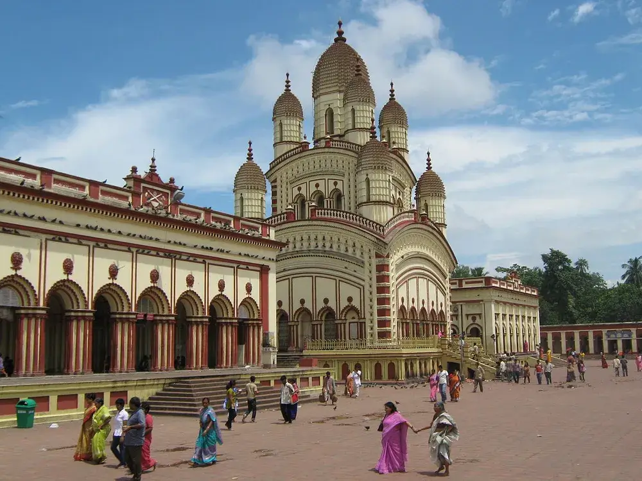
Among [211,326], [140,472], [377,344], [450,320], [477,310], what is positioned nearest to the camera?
[140,472]

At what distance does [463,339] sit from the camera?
42.8 m

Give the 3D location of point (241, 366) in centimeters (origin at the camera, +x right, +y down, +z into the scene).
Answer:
(-322, 513, 2945)

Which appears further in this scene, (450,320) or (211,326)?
(450,320)

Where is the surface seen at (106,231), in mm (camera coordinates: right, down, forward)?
(-6986, -303, 23578)

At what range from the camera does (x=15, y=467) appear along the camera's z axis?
41.0 feet

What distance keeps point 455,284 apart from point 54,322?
40188 millimetres

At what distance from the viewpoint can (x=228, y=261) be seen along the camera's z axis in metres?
28.8

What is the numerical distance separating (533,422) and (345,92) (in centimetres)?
3004

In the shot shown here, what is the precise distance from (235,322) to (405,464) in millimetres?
17328

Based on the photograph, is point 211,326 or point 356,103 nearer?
point 211,326

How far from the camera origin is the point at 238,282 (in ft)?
96.1

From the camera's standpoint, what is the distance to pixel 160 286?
25578mm

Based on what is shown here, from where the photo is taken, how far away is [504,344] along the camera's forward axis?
5956 cm

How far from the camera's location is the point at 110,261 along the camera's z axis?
77.9ft

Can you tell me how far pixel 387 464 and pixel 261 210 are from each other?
3311cm

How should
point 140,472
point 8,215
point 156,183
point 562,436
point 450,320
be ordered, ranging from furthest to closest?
point 450,320 > point 156,183 > point 8,215 > point 562,436 > point 140,472

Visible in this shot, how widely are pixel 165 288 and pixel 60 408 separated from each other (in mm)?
7290

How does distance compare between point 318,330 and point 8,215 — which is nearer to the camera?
point 8,215

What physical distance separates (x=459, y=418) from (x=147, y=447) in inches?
416

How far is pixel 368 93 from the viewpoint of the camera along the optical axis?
44.5m

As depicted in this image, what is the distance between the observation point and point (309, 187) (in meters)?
45.1

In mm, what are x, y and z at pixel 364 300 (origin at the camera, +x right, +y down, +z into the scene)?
(2352, 3258, 39344)
